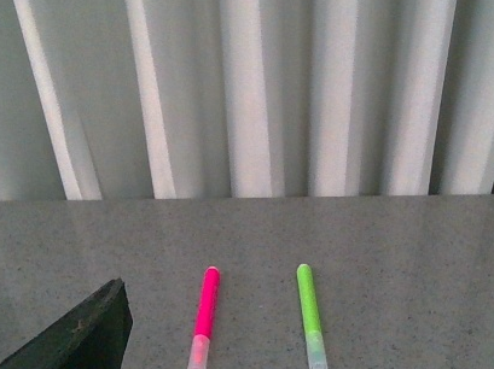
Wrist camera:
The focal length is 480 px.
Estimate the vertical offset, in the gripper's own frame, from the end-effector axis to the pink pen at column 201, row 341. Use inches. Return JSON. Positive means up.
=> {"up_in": -10.5}
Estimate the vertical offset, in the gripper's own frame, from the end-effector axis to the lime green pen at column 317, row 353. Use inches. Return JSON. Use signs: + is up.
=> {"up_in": -10.5}
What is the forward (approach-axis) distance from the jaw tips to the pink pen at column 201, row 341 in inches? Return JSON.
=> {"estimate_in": 9.0}
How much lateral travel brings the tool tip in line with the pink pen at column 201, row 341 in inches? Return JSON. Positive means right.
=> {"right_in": -3.1}
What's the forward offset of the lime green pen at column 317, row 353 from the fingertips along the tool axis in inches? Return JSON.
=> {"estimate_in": 8.5}
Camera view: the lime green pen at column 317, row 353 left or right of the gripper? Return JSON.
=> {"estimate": "right"}
